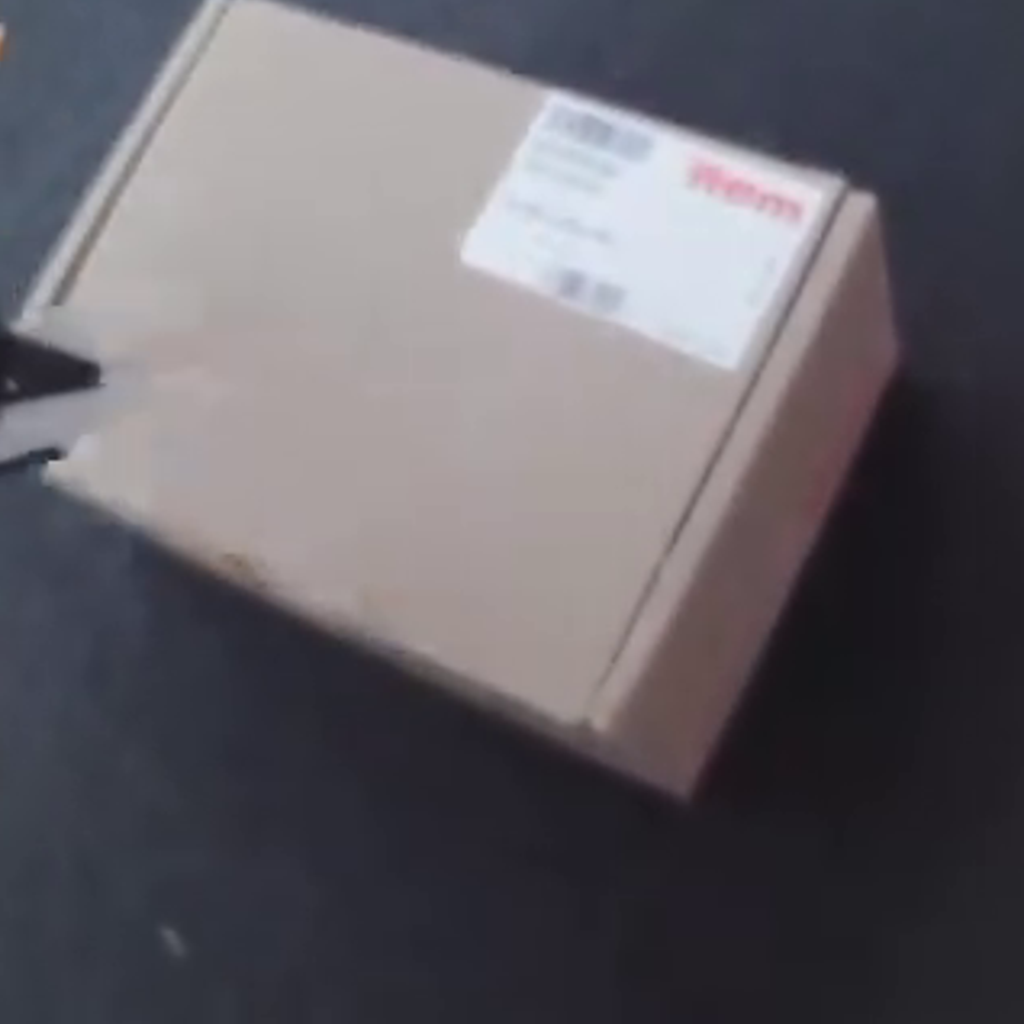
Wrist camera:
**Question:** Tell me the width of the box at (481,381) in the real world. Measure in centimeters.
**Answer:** Around 13.0 centimeters

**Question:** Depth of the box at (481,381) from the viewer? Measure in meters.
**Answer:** Around 0.373 meters

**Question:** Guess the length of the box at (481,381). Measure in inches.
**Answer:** Around 7.6 inches

